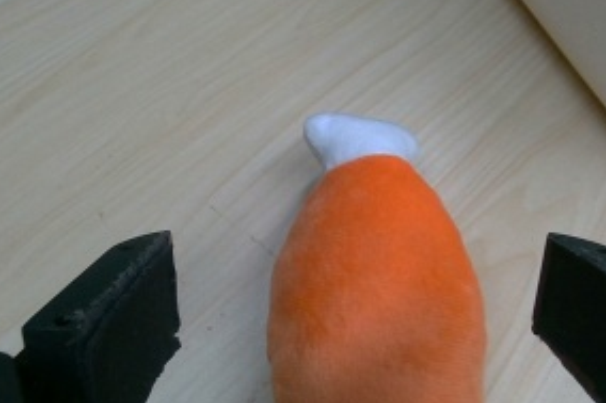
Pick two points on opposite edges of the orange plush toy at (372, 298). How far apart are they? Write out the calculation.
True span ≈ 7.0 cm
Edges: (272, 298), (481, 298)
Span in the image = 481 - 272 = 209 px
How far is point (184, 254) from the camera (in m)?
0.206
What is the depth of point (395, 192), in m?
0.164
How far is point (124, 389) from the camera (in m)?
0.074
